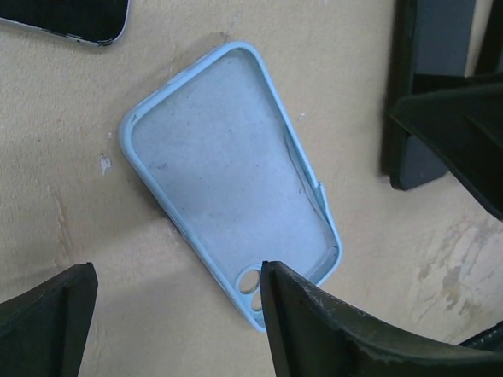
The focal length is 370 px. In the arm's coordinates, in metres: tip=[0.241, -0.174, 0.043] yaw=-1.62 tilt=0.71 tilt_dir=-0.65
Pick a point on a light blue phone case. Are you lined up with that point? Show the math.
Light blue phone case: pixel (214, 153)
Spot straight below the gripper: (150, 242)
Gap right in the picture ≈ 0.032 m
Gap up in the picture ≈ 0.043 m
Picture right, in the arm's axes = (cos(yaw), sin(yaw)) = (cos(-1.62), sin(-1.62)) = (-0.049, -0.999)
Picture up, in the arm's axes = (-sin(yaw), cos(yaw)) = (0.999, -0.049)
Move = gap right × picture right + gap up × picture up = 0.032 × (-0.049, -0.999) + 0.043 × (0.999, -0.049) = (0.041, -0.034) m
Target = tip + move = (0.241, -0.174) + (0.041, -0.034) = (0.282, -0.208) m
Length of the move = √(0.041² + (-0.034)²) = 0.053 m
Lined up (within 0.02 m)? 0.053 ≥ 0.02, so no
